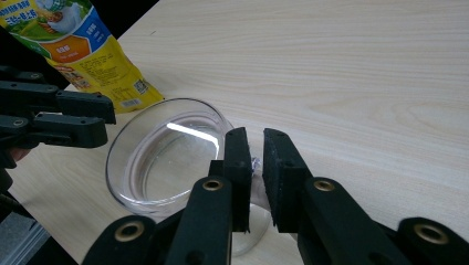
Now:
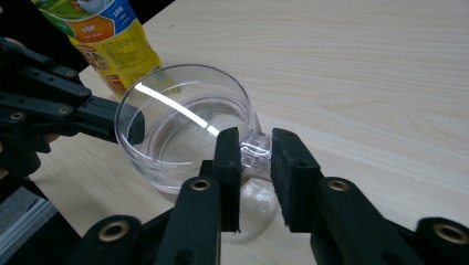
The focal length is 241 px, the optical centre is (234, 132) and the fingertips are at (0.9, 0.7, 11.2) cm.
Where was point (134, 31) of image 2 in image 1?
[110, 47]
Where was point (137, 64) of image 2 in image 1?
[118, 80]
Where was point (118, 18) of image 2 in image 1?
[93, 35]
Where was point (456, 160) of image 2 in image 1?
[443, 153]
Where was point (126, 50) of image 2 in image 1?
[105, 67]
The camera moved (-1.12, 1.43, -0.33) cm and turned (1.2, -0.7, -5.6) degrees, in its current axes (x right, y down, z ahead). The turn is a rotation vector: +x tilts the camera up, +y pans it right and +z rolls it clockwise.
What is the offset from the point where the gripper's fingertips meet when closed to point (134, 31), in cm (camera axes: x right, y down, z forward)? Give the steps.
In image 1: (110, 47)
Lens distortion: small
With the camera's turn undone = (110, 47) rotated by (-1.2, 0.7, 5.6) degrees = (123, 42)
Parallax in x = 123 - 134 = -11 px
Pixels from centre = 123 - 234 = -111 px
Depth = (focal length * move right - pixels from centre * move ahead) / parallax = (241 * (-1.12) - (-111) * (-0.33)) / (-11) = (-269.92 - 36.63) / (-11) = -306.55 / (-11) = 27.9 cm
Right of the camera = (x - centre x) * depth / focal length = (134 - 234) * 27.9 / 241 = -11.6 cm
Down from the camera = (y - centre y) * depth / focal length = (31 - 132) * 27.9 / 241 = -11.7 cm
From the fingertips = (right, down, depth) - fingertips = (-11.6, -11.7, 27.9) - (0.9, 0.7, 11.2) = (-12.5, -12.4, 16.7) cm
Between the fingers? no
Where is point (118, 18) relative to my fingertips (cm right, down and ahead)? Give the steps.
In image 1: (93, 35)
Lens distortion: small
With the camera's turn undone = (93, 35) rotated by (-1.2, 0.7, 5.6) degrees = (108, 29)
Parallax in y = 29 - 18 = 11 px
Pixels from centre = 29 - 132 = -103 px
Depth = (focal length * move down - pixels from centre * move ahead) / parallax = (241 * 1.43 - (-103) * (-0.33)) / 11 = (344.63 - 33.99) / 11 = 310.64 / 11 = 28.2 cm
Right of the camera = (x - centre x) * depth / focal length = (118 - 234) * 28.2 / 241 = -13.6 cm
Down from the camera = (y - centre y) * depth / focal length = (18 - 132) * 28.2 / 241 = -13.3 cm
From the fingertips = (right, down, depth) - fingertips = (-13.6, -13.3, 28.2) - (0.9, 0.7, 11.2) = (-14.5, -14.0, 17.0) cm
Between the fingers? no
